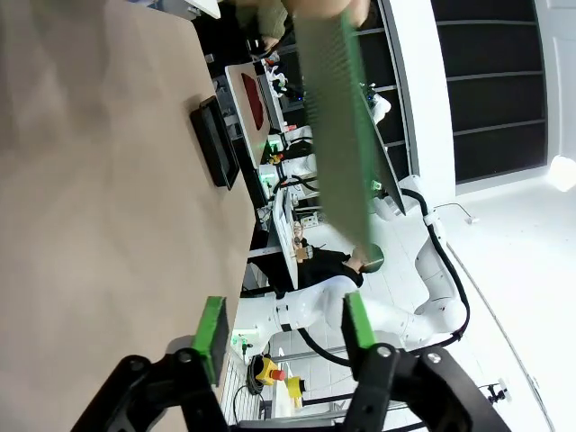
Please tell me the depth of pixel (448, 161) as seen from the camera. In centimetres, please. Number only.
415.8

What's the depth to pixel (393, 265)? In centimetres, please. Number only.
380.6

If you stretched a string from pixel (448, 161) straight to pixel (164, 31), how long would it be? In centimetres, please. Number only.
444.4

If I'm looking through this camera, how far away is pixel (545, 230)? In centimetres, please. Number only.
306.5

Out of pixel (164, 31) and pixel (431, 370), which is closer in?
pixel (431, 370)

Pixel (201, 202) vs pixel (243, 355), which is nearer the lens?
pixel (201, 202)

